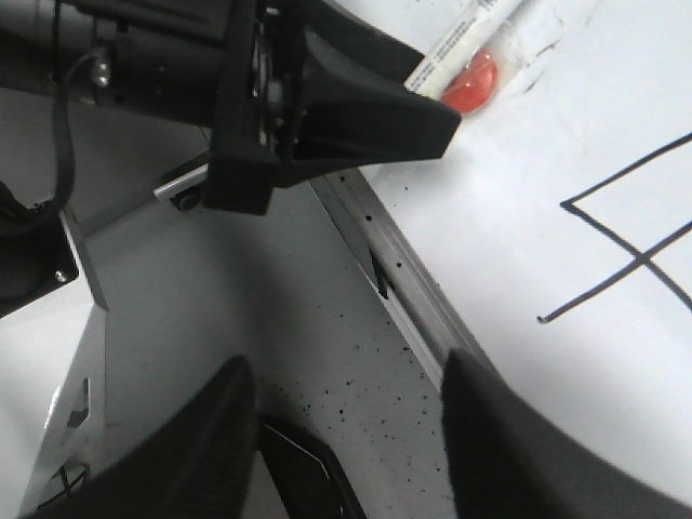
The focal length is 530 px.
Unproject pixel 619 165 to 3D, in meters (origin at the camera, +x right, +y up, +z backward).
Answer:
(0.103, 0.032, -0.205)

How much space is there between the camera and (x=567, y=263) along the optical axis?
22.0 centimetres

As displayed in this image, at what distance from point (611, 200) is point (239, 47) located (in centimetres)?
14.9

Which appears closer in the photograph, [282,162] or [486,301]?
[282,162]

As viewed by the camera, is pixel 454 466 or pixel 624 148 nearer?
pixel 454 466

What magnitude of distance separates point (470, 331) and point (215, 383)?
0.173 meters

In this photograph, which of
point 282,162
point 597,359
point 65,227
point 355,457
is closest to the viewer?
point 282,162

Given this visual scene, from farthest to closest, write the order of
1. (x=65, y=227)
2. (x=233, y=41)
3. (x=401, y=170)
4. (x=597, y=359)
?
(x=65, y=227) > (x=401, y=170) > (x=597, y=359) > (x=233, y=41)

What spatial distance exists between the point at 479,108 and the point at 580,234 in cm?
7.4

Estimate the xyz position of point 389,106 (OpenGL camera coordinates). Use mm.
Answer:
(15, 52, -196)

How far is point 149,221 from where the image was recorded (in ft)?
3.252

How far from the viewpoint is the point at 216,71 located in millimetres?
176

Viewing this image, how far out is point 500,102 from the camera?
23.8 cm

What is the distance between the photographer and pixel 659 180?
196 mm

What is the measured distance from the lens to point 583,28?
0.696ft

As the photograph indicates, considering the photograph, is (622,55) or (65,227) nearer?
(622,55)

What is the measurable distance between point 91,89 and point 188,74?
0.032m

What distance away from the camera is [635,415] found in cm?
20.4

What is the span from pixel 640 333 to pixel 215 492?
176 mm

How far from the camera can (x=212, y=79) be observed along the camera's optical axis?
17.8 cm

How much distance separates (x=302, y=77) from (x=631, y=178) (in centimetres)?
12.9

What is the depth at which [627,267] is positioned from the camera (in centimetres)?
20.4

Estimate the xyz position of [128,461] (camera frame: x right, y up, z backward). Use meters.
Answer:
(-0.031, -0.030, -0.075)
